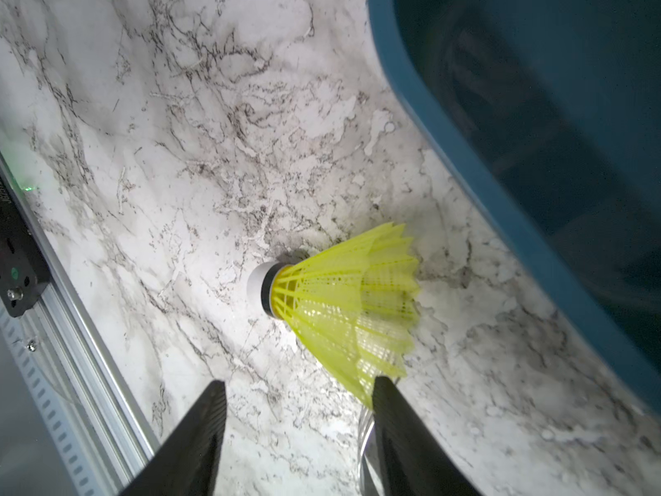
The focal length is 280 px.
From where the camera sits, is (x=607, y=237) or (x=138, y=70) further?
(x=138, y=70)

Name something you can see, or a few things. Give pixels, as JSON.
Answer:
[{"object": "loose shuttlecock", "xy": [345, 308]}]

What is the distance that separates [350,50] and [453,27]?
1.69 inches

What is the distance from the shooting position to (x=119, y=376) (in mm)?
207

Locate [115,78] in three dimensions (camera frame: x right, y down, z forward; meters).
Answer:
(-0.148, -0.109, 0.171)

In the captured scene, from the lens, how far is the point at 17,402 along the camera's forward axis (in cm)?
25.7

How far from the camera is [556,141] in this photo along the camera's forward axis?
0.113 metres

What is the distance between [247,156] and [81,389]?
0.821ft

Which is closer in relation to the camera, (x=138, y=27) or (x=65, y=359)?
(x=138, y=27)

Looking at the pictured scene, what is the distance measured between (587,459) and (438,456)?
10.6 centimetres

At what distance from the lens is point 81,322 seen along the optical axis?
0.213 m

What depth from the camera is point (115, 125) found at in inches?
6.95

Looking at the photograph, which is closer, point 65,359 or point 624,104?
point 624,104

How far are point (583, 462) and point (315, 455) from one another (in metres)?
0.121

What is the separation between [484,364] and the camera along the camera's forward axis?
0.134 meters

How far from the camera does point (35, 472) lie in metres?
0.262

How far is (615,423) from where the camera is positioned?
0.125 meters

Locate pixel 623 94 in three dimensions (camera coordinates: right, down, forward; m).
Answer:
(0.099, -0.049, 0.107)
